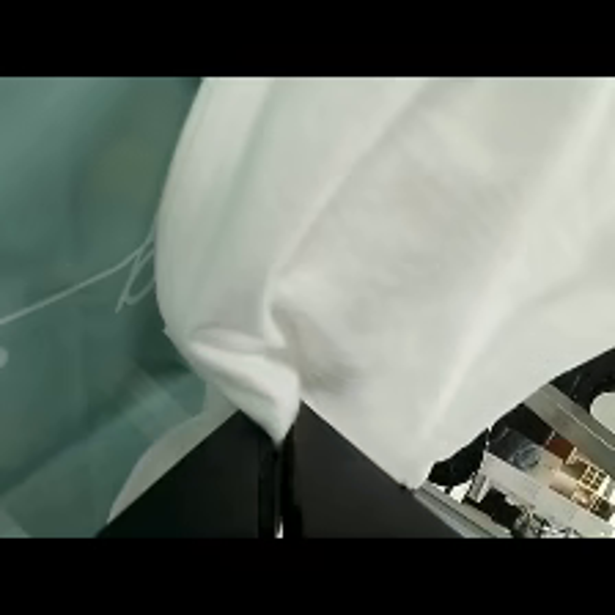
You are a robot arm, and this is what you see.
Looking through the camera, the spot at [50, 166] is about 15.4 centimetres away.
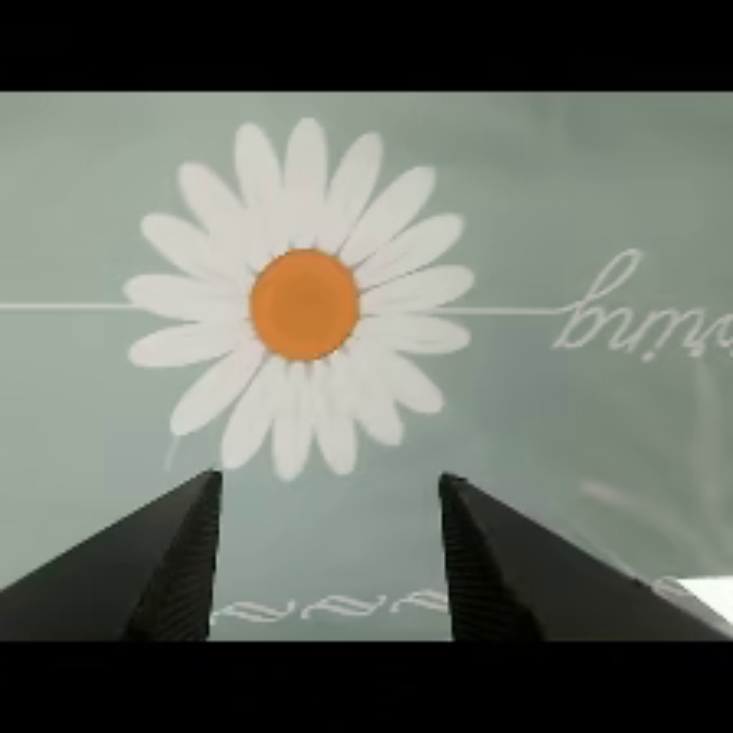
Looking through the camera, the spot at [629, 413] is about 30.5 centimetres away.
